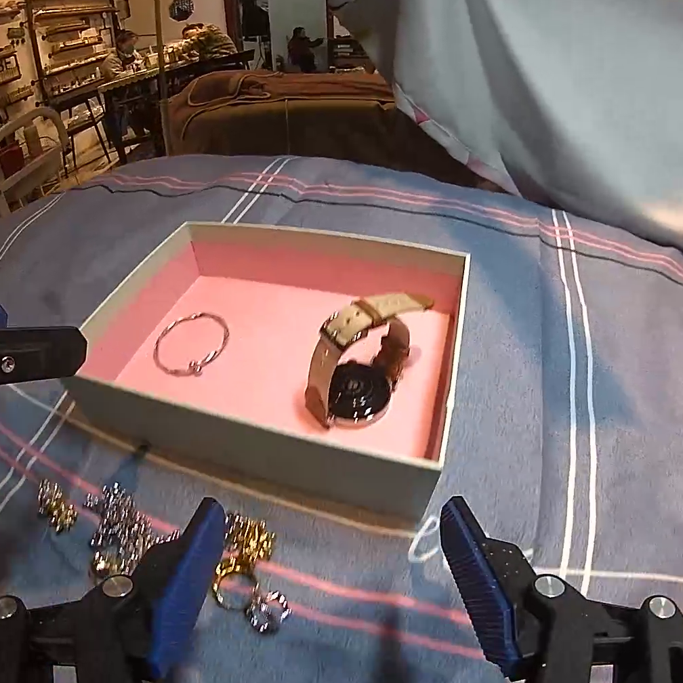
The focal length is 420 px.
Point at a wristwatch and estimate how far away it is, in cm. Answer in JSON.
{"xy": [352, 393], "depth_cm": 21.7}
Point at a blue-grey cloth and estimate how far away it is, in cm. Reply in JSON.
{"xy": [645, 417], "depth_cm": 21.4}
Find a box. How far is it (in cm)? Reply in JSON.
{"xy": [167, 417], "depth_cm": 17.7}
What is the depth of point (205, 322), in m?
0.27
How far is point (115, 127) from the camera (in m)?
2.61
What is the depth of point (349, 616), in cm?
15.5
